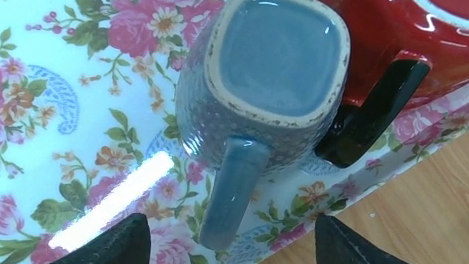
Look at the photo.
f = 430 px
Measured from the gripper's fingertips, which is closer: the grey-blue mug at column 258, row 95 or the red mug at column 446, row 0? the grey-blue mug
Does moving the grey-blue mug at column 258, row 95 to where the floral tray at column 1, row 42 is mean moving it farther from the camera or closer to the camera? farther
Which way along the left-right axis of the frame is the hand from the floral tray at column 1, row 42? right
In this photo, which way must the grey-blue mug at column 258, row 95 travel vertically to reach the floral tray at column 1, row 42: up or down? up
